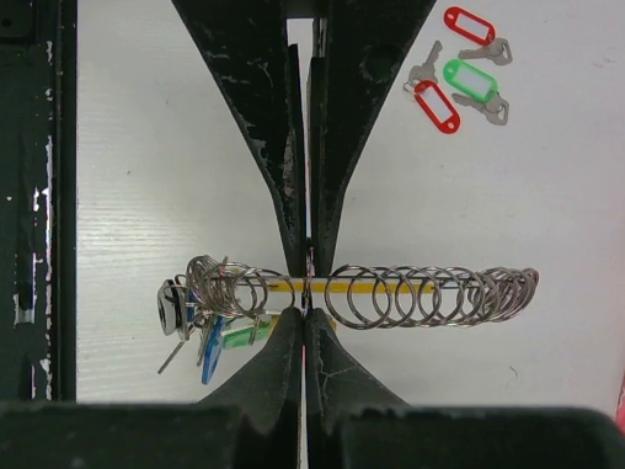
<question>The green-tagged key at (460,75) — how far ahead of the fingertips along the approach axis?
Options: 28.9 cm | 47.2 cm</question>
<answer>28.9 cm</answer>
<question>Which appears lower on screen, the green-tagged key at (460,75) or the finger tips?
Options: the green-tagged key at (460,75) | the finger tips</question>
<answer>the finger tips</answer>
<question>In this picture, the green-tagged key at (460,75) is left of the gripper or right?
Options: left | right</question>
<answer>right</answer>
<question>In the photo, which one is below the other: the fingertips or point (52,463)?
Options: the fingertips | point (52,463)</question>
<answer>point (52,463)</answer>
